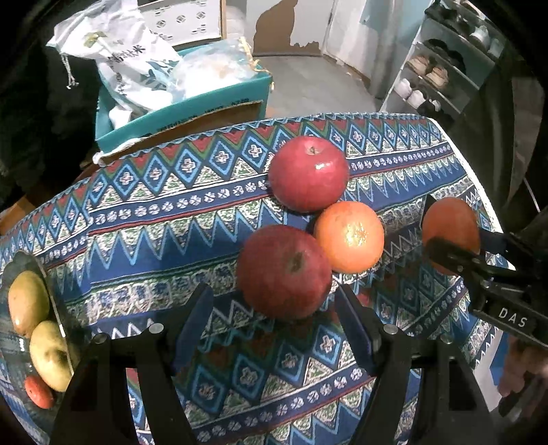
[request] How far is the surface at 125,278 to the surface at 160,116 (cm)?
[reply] 27.5 centimeters
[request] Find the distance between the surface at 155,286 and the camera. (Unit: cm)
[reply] 14.7 centimeters
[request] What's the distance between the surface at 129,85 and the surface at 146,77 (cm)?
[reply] 3.7 centimeters
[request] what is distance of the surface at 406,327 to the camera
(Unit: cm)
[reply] 16.8 centimeters
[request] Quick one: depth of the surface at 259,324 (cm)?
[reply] 16.0 centimeters
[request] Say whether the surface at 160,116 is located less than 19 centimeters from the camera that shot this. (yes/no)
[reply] no
